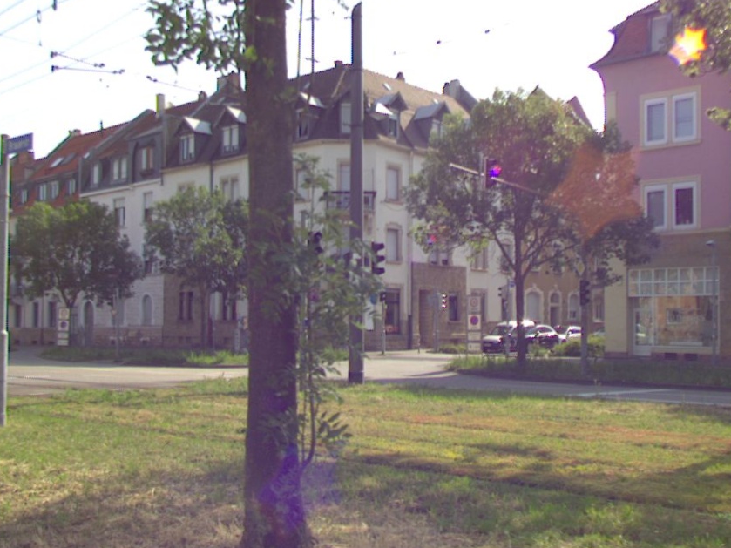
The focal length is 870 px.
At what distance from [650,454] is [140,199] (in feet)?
183

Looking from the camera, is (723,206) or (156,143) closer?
(723,206)

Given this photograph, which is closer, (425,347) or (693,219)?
(693,219)

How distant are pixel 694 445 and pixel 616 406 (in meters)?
5.97

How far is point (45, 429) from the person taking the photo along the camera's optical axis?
1084 cm

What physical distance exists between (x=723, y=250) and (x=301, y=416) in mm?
25543

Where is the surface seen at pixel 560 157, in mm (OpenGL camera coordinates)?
(6088, 3532, -27367)

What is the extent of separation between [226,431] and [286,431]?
0.76 metres

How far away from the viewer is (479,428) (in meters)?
11.6

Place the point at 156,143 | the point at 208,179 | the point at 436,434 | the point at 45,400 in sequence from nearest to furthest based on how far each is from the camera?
the point at 436,434 < the point at 45,400 < the point at 208,179 < the point at 156,143

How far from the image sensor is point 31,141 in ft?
33.9

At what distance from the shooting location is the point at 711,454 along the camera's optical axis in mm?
9153

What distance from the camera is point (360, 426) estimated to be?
1157 cm

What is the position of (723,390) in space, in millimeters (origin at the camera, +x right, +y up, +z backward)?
(9762, -3118, -23830)

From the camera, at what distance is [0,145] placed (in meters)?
10.7

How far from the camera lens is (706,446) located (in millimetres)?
9623

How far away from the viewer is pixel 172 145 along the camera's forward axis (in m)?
59.8

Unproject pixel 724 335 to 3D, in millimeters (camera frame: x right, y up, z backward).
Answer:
(13903, -2338, -33902)

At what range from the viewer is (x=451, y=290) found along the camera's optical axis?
54034 millimetres

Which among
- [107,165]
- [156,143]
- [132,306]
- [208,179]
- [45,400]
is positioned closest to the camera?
[45,400]

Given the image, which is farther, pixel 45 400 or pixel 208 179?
pixel 208 179

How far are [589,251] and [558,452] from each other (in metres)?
60.8

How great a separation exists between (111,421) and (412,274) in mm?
39209
